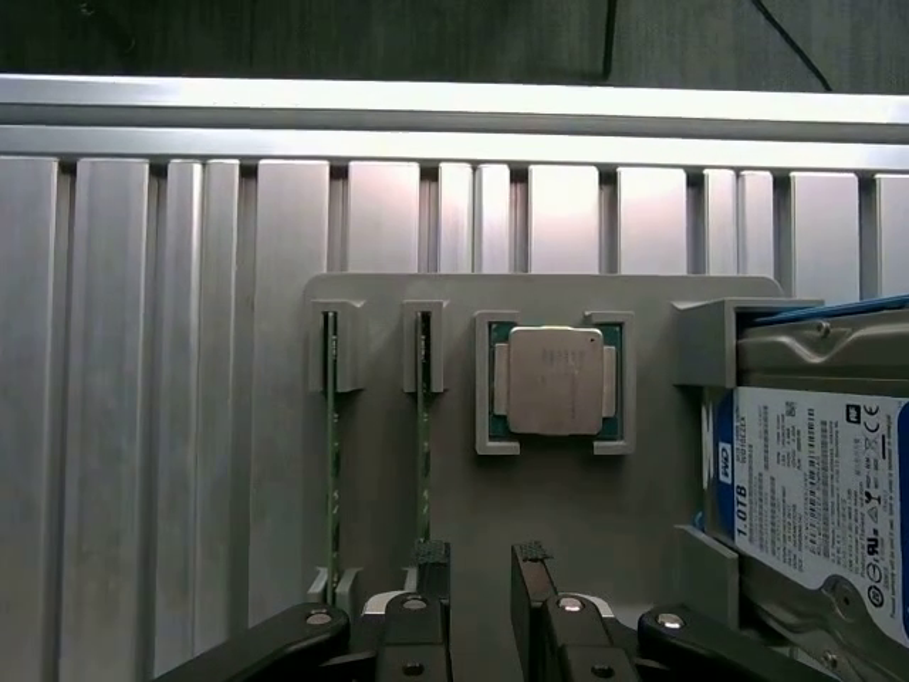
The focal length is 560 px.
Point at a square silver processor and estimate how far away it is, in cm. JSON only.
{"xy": [554, 361], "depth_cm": 22.3}
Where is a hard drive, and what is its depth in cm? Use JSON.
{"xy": [806, 446], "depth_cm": 16.6}
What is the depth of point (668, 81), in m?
1.13
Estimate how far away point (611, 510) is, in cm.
23.6
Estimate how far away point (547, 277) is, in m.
0.24
